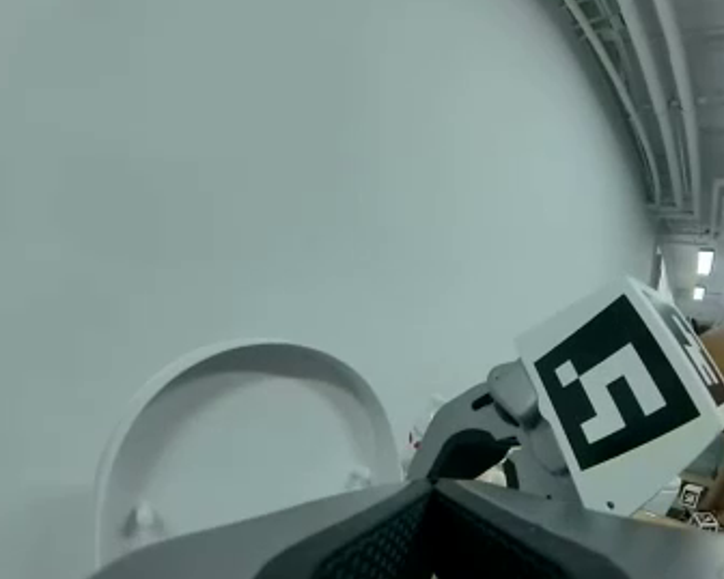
Prompt: Range to pixel (649, 278)?
Response: It's 2.491 m away.

Prompt: Determine whether pixel (220, 351) is positioned at a distance of less than 0.2 m from the camera.
Response: No.

Prompt: how far away is pixel (649, 278) from pixel (268, 128)
Response: Best guess: 3.609 m.

Prompt: Is pixel (158, 278) or is pixel (365, 33) the farther one from the camera?
Response: Pixel (365, 33) is deeper.

